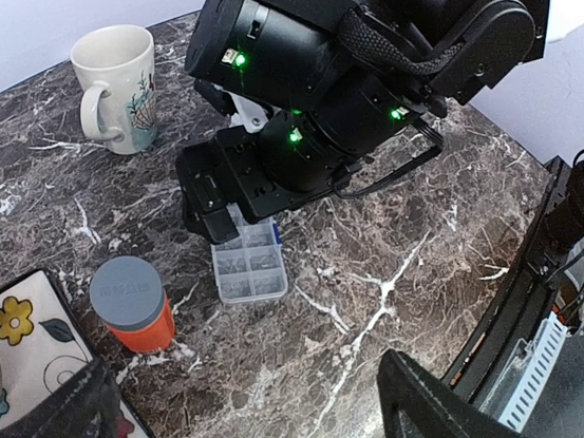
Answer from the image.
Prompt: To slide the cream mug to the nearest side edge of the photo, which way should it move, right or left?
Response: left

Prompt: Flicking between left and right images of a stereo camera here, which would appear to jump less: the grey cap at pixel x=127, y=289 or the cream mug?
Response: the cream mug

Prompt: Suppose a hand presses on the camera-view left side of the cream mug and shoves it sideways; will the cream mug go away from the gripper or toward the gripper?
Response: toward the gripper

